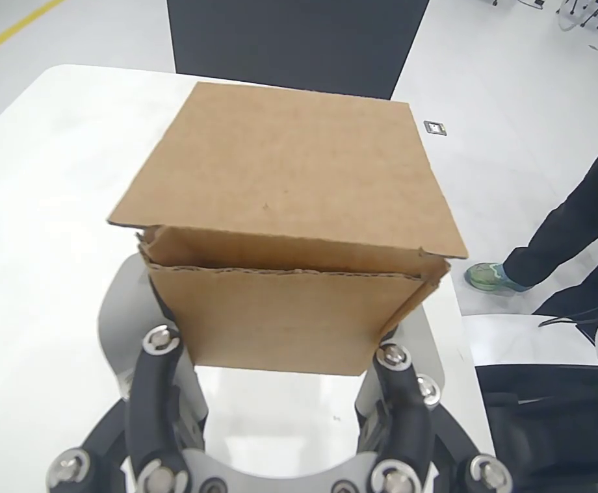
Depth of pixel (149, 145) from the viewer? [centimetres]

Roughly 40.6 centimetres

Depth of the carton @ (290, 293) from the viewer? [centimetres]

Roughly 8.1 centimetres

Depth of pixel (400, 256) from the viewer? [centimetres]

Roughly 7.3 centimetres

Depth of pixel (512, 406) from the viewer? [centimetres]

Roughly 67.6 centimetres

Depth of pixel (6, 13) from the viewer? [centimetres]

Roughly 210.5 centimetres

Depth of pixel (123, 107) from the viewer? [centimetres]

Roughly 44.5 centimetres

